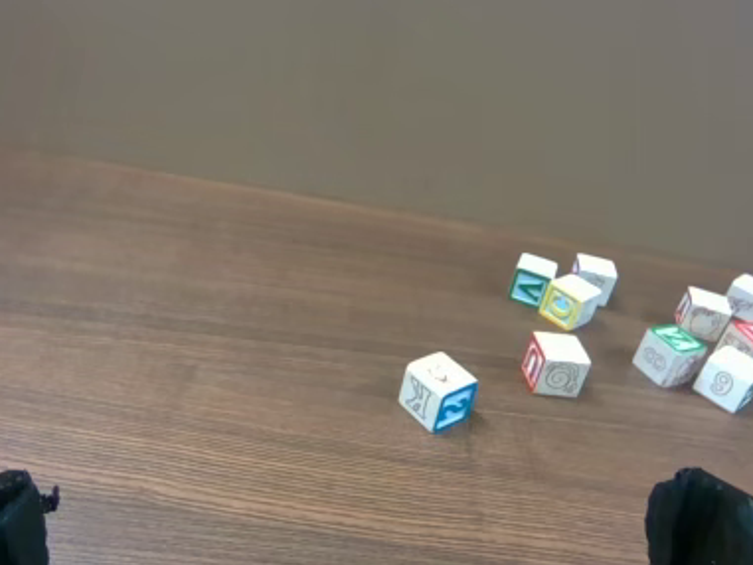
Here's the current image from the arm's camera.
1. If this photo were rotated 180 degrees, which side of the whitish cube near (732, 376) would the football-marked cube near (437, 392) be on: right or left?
right
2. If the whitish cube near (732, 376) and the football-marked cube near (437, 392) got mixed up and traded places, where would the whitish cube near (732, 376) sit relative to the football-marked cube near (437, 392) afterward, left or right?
left
